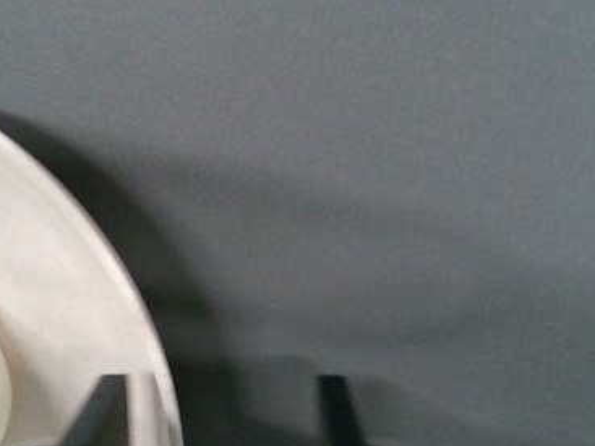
**Question:** What is the depth value of the spot at pixel <182, 409>? [centimeters] Use a full sentence.
**Answer:** The range from the camera to the spot at pixel <182, 409> is 18 centimeters.

**Question:** What's the straight distance from the spot at pixel <278, 143> over to the round cream plate at <75, 273>? [centimeters] Use a full sentence.
**Answer:** The distance of the spot at pixel <278, 143> from the round cream plate at <75, 273> is about 6 centimeters.

